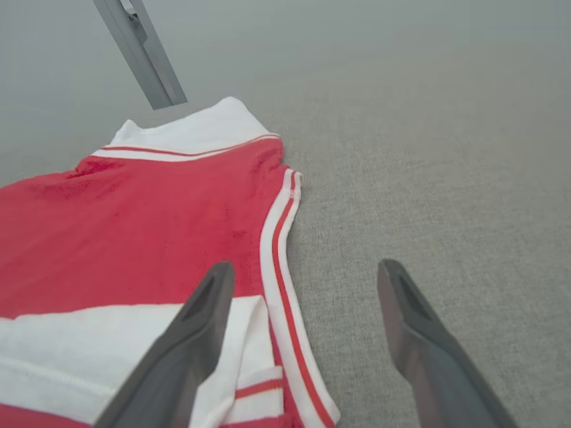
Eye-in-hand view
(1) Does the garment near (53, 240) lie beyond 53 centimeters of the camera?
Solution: no
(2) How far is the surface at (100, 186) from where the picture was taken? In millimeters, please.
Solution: 283 millimeters
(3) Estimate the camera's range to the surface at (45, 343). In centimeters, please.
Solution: 15.3 centimeters
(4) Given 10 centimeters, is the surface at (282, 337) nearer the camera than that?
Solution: no
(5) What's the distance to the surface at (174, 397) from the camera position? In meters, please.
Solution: 0.065 meters
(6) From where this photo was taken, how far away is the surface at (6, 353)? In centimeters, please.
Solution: 15.2 centimeters
